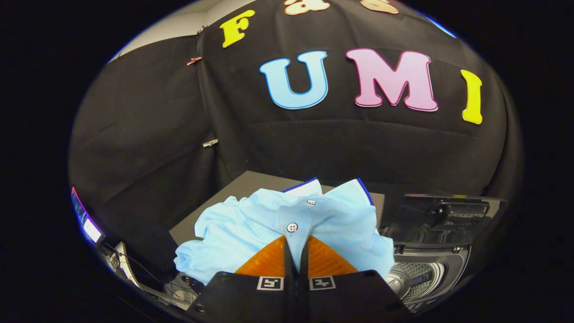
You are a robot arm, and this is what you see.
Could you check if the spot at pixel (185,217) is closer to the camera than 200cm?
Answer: yes
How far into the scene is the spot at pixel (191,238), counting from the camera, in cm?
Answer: It's roughly 27.7cm from the lens.
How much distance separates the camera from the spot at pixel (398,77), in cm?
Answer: 42.8cm.
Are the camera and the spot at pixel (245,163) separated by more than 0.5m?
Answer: yes
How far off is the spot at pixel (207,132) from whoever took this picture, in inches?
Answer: Maybe 38.9in.
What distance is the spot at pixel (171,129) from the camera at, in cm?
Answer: Roughly 78.6cm from the viewpoint.
